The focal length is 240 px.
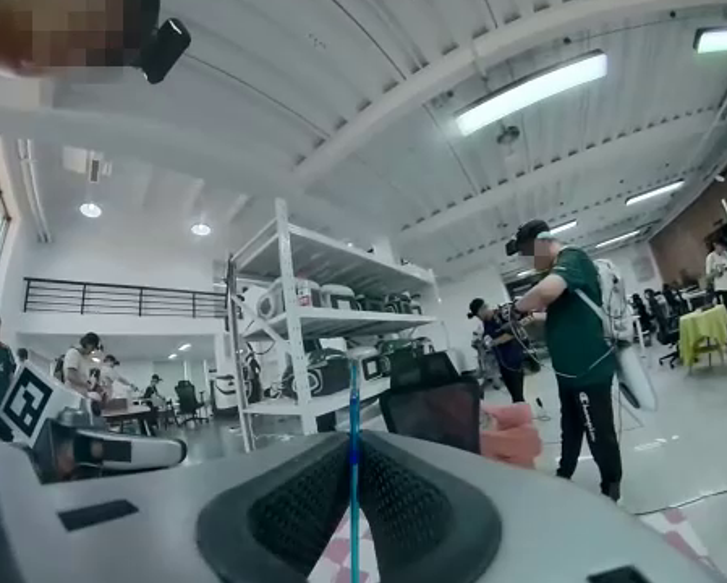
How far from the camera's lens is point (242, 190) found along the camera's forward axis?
1901 millimetres

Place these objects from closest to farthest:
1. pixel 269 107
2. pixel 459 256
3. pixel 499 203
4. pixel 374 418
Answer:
pixel 269 107, pixel 374 418, pixel 499 203, pixel 459 256

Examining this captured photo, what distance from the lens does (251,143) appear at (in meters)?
1.731

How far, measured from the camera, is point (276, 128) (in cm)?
166.6

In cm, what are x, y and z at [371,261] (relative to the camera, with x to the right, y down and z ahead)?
(5.9, -21.7, 175.8)

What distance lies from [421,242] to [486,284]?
227.5 cm

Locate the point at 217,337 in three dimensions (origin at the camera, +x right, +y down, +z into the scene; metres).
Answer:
(-4.092, 1.250, 6.130)

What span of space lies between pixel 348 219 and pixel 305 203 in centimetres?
62.0

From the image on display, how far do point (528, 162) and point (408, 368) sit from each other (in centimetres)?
279.0

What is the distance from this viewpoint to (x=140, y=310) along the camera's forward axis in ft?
16.188

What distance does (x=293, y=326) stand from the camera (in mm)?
1000

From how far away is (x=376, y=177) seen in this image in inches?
97.18

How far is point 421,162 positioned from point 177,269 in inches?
267.31

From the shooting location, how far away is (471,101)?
162.9 cm

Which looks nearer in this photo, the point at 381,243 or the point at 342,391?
the point at 342,391

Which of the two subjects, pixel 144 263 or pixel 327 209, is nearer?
pixel 327 209

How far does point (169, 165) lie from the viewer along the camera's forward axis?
55.29 inches
